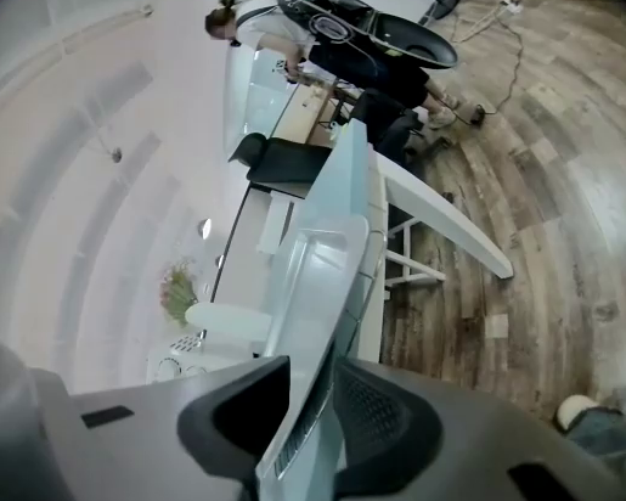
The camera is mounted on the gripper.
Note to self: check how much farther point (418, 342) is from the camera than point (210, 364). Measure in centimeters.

41.3

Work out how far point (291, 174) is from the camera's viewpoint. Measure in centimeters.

94.5

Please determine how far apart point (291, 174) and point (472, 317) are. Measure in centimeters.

107.0

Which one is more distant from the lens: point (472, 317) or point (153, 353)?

point (472, 317)

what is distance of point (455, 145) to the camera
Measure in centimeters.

80.9

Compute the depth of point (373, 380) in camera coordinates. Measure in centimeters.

6.4

